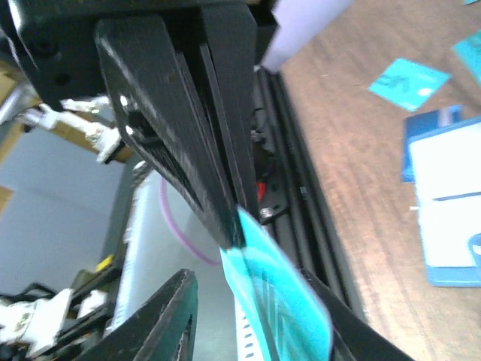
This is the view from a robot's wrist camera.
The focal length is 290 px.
Sweeping the teal credit card seen at (289, 320) closer to the blue card seen at (408, 83): fingers go on which side of the teal credit card seen at (289, 320), left or right, in the camera view? -> left
Counting pixel rows from the top of the image, which of the teal credit card seen at (289, 320) or the blue card seen at (408, 83) has the lower row index? -> the blue card
Poking the teal credit card seen at (289, 320) so it drifts away from the blue card seen at (408, 83): right or left side, as the camera sees it? -> right
If a photographer sorted just the teal credit card seen at (289, 320) and the blue card seen at (408, 83) into near and far layers, would the teal credit card seen at (289, 320) go in the foreground or the background? -> the foreground
Pulled directly away from the camera, would the blue card seen at (408, 83) lead the way ahead of the teal credit card seen at (289, 320)? -> yes
